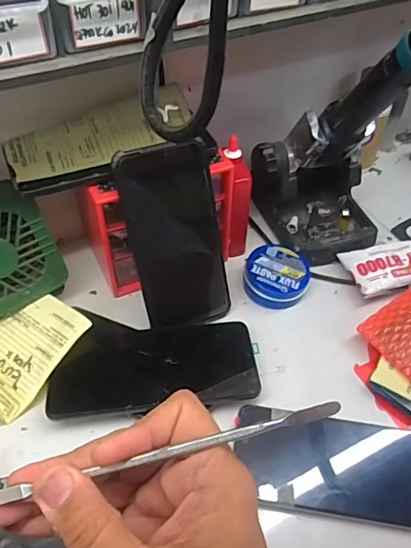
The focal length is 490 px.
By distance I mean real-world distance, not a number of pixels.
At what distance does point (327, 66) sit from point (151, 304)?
351mm

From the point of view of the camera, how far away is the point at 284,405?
400 mm

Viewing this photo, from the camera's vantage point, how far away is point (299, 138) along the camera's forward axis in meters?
0.467

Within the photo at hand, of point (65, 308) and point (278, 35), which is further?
point (278, 35)

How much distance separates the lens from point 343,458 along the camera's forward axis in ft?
1.189

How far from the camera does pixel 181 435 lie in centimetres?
22.7

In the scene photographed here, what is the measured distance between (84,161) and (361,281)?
0.277 m

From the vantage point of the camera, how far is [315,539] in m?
0.335

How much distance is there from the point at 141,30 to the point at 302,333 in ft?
0.938

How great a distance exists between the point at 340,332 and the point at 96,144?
0.895 ft

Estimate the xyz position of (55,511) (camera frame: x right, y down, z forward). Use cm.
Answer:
(-6.3, 10.0, 20.8)

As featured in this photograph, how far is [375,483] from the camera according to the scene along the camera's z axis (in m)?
0.352

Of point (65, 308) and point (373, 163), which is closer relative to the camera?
point (65, 308)

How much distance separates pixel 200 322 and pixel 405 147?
0.405 metres

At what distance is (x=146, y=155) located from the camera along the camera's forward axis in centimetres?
38.2

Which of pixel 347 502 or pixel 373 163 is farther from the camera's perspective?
pixel 373 163

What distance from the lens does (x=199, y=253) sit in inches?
16.88

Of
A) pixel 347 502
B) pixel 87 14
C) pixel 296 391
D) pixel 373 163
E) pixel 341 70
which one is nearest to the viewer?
pixel 87 14

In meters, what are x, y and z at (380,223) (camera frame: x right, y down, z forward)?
(0.201, -0.058, 0.558)

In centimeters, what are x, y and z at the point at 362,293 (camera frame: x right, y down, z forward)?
(15.1, 1.8, 46.7)

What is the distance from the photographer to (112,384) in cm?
39.6

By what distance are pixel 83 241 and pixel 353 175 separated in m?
0.296

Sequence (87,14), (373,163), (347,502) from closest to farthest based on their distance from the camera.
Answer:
1. (87,14)
2. (347,502)
3. (373,163)
